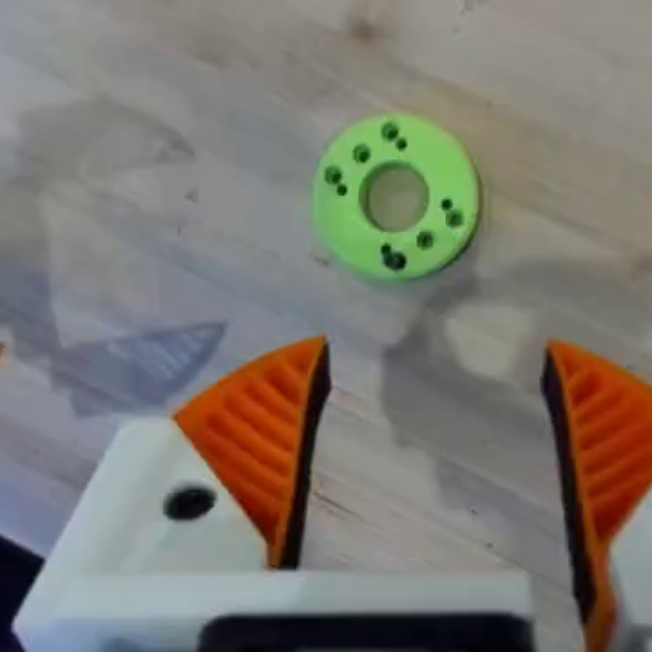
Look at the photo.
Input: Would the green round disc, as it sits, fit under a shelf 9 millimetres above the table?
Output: No.
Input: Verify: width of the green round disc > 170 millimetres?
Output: No.
